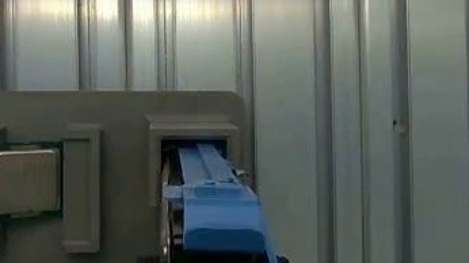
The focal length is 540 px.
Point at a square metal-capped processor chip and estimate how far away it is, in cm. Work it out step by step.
Pixel: (23, 174)
Opposite edges: (25, 148), (25, 216)
Size in pixels = 216 - 148 = 68 px
True size: about 3.2 cm
Distance from the camera = focal length * true size / size in pixels = 540 * 3.2 / 68 = 25.4 cm
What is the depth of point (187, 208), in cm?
12.9
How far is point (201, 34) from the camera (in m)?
0.273
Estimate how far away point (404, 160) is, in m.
0.276
